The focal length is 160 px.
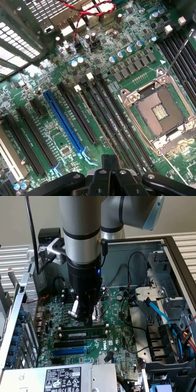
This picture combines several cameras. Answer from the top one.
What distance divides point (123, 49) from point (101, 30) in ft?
0.131

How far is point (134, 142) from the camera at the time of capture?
216 mm

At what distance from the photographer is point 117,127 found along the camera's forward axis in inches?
8.32

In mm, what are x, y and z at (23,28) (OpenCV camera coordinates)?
(-68, -63, 145)

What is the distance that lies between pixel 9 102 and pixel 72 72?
0.095 meters

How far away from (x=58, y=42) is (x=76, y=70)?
0.044 metres

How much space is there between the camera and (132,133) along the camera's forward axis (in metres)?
0.212

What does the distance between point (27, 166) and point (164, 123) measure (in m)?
0.193

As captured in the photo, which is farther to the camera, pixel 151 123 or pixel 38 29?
pixel 151 123

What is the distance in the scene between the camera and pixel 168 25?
20.2 cm

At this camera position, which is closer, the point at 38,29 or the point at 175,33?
the point at 38,29

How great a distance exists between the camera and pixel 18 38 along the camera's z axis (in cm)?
15.1

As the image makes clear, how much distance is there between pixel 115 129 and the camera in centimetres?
21.6

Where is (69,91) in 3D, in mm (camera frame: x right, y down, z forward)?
(-39, -9, 216)

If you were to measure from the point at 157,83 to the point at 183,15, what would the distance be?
9.7 cm

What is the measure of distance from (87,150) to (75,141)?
23 millimetres

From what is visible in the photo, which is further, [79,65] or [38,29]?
[79,65]

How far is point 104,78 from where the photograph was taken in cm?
21.8

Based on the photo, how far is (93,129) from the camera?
0.217 metres

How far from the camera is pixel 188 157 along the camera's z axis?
0.714ft

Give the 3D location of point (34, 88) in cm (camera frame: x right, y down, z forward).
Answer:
(-8.6, -1.4, 21.7)
